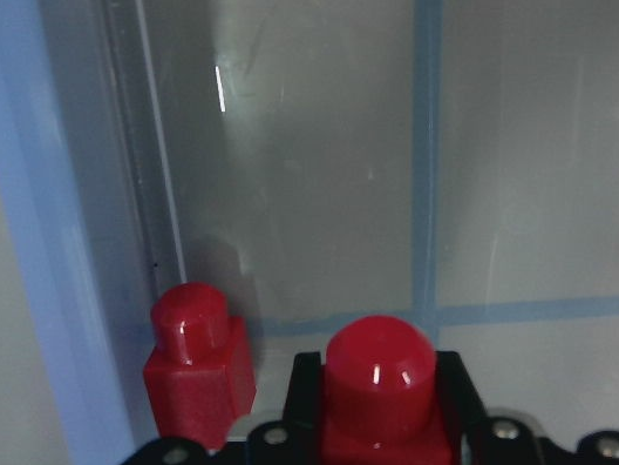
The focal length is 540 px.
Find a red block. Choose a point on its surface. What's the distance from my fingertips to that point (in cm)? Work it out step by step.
Where the fingertips would meet: pixel (375, 384), depth ≈ 16.0 cm
Red block: pixel (198, 377), depth ≈ 18.5 cm
Forward = object depth − fingertip depth = 18.5 − 16.0 = 2.5 cm
Right of the fingertips ≈ -5.8 cm
Down from the fingertips ≈ 0.7 cm
Total distance = √(forward² + right² + down²) = √(2.5² + (-5.8)² + 0.7²) = 6.4 cm
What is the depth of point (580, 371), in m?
0.239
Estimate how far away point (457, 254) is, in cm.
21.7
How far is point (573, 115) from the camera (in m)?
0.201
